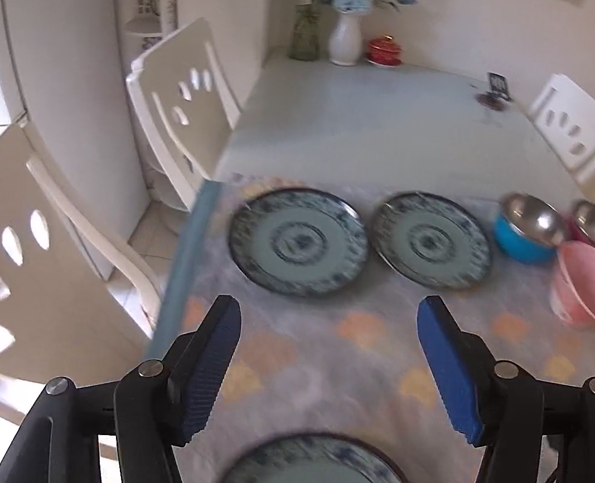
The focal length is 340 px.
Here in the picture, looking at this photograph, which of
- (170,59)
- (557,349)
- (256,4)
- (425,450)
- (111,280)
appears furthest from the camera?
(111,280)

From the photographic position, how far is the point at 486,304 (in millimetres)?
375

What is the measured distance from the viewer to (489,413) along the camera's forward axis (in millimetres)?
64

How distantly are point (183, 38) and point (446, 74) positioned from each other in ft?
2.621

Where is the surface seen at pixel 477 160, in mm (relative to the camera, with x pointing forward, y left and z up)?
(606, -361, 160)

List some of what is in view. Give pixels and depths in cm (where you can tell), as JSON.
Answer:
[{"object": "blue steel bowl", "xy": [524, 231]}, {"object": "red lidded cup", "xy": [385, 51], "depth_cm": 83.4}, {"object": "tilted pink bowl", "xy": [589, 287], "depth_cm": 37.3}, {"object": "small stand", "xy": [497, 86], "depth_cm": 76.7}]

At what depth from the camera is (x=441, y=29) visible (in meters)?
0.820

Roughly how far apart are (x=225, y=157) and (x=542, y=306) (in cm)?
53.6

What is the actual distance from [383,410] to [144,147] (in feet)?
4.180

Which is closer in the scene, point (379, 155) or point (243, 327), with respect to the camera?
point (243, 327)

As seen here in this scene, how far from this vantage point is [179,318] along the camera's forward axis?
34.3cm

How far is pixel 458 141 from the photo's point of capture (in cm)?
64.7

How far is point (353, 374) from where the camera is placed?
318 millimetres

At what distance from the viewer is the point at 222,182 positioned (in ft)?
1.594

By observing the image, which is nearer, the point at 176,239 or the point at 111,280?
the point at 111,280

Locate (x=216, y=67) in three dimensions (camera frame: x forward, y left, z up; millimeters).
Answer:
(727, 201, 410)

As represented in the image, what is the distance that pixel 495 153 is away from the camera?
0.633m

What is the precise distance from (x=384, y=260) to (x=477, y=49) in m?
0.895
